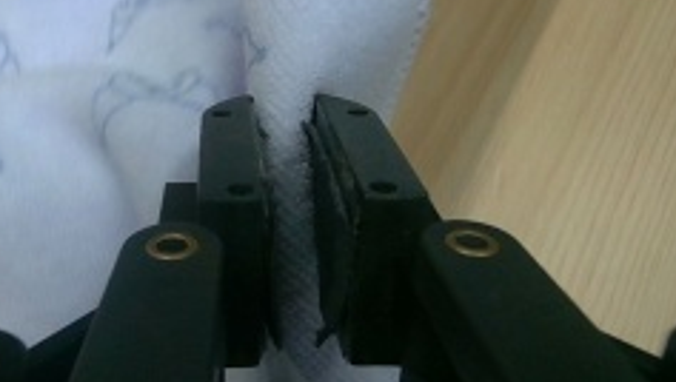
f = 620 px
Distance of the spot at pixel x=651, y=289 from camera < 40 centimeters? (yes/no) yes
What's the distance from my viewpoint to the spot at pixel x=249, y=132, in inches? about 4.0 inches
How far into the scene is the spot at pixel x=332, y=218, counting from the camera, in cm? about 9.4 centimeters
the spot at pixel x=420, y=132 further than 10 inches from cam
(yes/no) no
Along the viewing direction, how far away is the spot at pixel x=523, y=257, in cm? about 7.7 centimeters
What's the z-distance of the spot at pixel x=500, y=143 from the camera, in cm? about 17.7 centimeters
